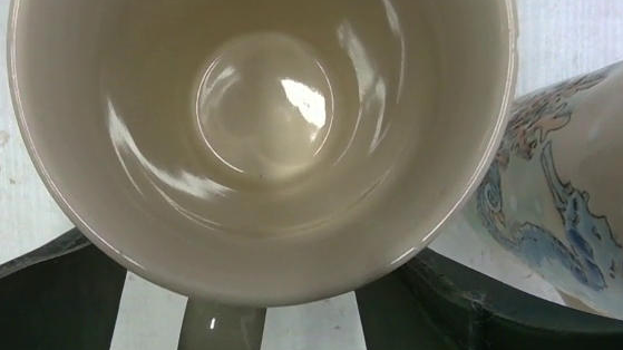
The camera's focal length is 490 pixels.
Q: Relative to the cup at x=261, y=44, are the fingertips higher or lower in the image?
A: The fingertips are lower in the image.
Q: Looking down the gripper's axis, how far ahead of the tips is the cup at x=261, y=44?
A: About 4.6 centimetres.
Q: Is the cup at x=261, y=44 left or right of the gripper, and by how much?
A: From here, 0.8 centimetres right.
